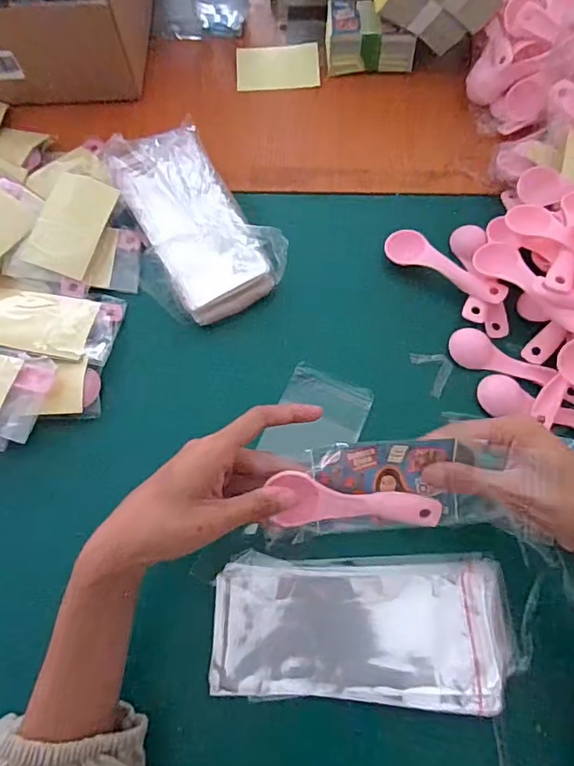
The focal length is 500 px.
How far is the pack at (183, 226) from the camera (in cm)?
46.4
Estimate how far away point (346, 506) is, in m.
0.305
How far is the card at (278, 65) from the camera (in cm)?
55.8
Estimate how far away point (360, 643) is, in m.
0.329
